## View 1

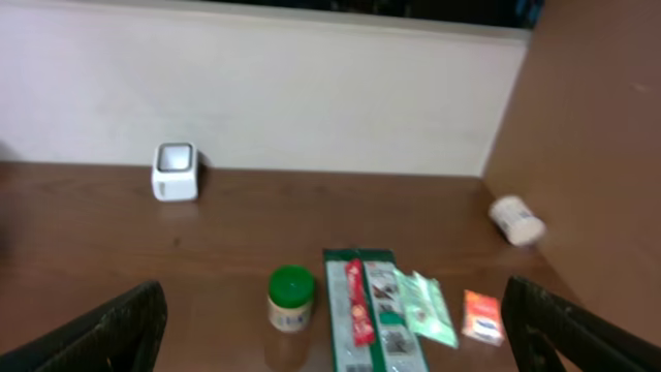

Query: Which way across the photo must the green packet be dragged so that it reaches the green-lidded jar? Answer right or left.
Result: left
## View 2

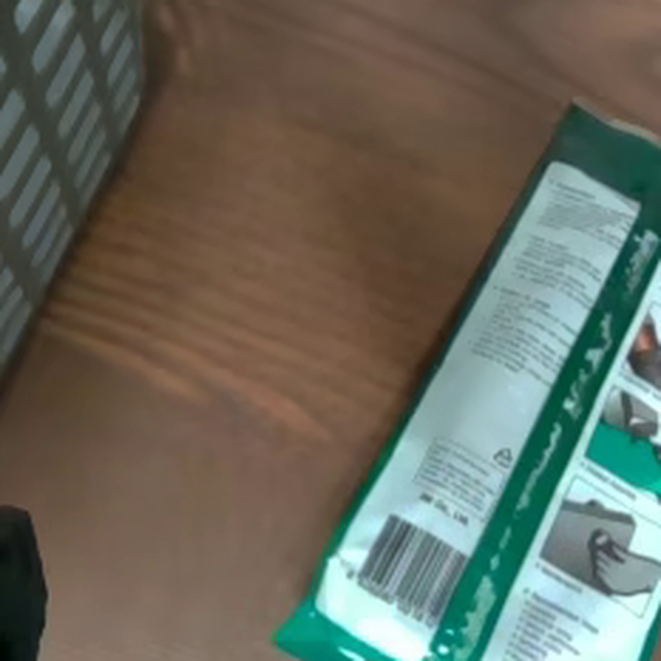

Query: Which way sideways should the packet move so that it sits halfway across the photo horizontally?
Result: left
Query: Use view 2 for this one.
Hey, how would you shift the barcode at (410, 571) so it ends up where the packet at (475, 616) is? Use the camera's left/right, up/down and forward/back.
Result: right 2.6 cm; down 1.7 cm; back 0.4 cm
